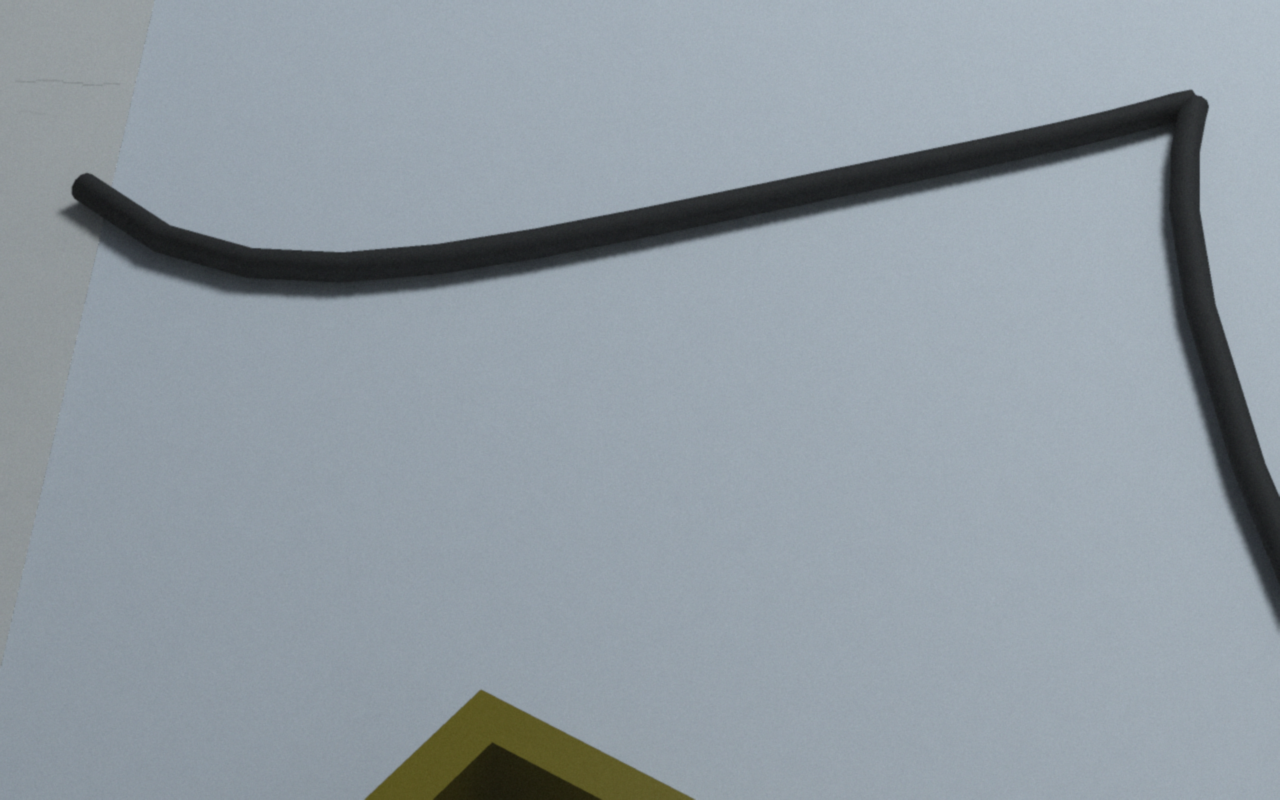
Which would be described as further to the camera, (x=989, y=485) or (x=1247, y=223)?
(x=1247, y=223)

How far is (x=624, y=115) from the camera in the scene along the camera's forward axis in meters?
0.519

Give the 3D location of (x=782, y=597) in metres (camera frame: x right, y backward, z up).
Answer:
(0.020, -0.423, -0.028)

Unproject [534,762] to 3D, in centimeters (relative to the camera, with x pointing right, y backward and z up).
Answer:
(-1.3, -37.6, -4.6)

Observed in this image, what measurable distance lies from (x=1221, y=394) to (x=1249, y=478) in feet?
0.066

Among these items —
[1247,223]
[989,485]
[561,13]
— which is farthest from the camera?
[561,13]

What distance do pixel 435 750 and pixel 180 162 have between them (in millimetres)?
161

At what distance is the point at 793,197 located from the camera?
0.495 metres

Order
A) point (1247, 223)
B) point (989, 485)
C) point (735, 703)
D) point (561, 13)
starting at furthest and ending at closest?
point (561, 13), point (1247, 223), point (989, 485), point (735, 703)

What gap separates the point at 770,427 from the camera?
1.487 ft

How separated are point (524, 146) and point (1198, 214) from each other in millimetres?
114

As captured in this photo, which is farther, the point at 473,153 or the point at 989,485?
the point at 473,153

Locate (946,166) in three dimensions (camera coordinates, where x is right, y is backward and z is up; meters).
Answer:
(0.052, -0.504, 0.040)

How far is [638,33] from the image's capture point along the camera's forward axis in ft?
1.774

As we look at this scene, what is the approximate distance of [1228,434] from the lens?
44.9 cm

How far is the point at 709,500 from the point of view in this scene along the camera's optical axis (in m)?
0.439

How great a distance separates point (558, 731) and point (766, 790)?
3.2 cm

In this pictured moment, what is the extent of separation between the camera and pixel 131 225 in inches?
18.99

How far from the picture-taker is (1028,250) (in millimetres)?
492

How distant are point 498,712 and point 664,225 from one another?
0.420 ft

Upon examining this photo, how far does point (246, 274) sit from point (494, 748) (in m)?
0.124

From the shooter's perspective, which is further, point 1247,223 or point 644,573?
point 1247,223

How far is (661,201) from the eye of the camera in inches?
19.66
